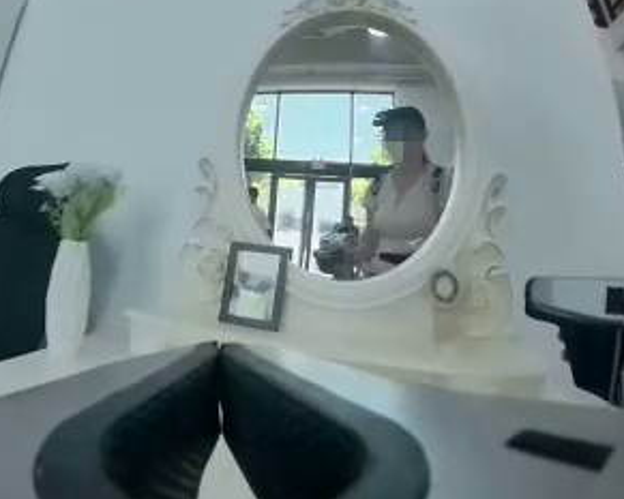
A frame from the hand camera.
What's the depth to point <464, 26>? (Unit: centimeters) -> 64.4 cm
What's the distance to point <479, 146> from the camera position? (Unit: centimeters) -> 61.2 cm
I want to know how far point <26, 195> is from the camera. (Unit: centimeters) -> 60.0 cm
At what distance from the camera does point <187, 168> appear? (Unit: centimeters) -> 68.0 cm
